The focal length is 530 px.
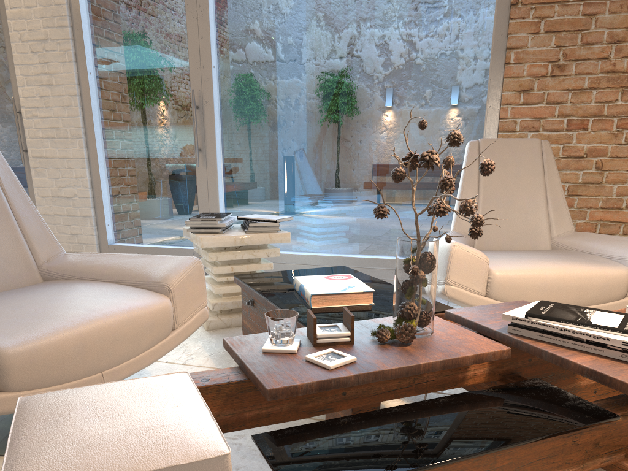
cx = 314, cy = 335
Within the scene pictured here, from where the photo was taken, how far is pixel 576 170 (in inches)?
125

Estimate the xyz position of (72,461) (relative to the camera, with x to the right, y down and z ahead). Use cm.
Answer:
(-39, 20, 85)

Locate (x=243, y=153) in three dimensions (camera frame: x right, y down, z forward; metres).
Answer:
(-0.51, -1.30, 3.84)

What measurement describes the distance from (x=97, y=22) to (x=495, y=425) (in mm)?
4126

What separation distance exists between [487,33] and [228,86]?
5.64ft

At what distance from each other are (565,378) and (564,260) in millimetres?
858

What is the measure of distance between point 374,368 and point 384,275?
251cm

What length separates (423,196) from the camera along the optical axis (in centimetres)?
357

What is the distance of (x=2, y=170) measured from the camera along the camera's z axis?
80.9 inches

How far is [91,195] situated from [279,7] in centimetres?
198

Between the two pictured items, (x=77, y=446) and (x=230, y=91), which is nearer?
(x=77, y=446)

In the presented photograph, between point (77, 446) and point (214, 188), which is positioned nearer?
point (77, 446)

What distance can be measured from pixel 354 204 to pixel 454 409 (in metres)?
2.69

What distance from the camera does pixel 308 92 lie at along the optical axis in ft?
11.7

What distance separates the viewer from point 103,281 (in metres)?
2.04

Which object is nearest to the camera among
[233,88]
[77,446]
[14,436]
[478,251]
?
[77,446]

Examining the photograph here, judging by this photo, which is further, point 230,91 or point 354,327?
point 230,91

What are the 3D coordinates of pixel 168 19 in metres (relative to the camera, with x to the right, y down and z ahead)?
(-1.00, -2.18, 3.70)

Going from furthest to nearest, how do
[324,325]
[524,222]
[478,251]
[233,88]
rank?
[233,88] → [524,222] → [478,251] → [324,325]

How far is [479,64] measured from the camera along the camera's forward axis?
3.25 meters

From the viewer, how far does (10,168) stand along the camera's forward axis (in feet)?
6.83

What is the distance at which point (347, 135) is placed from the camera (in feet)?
11.8

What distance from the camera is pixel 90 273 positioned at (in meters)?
2.06
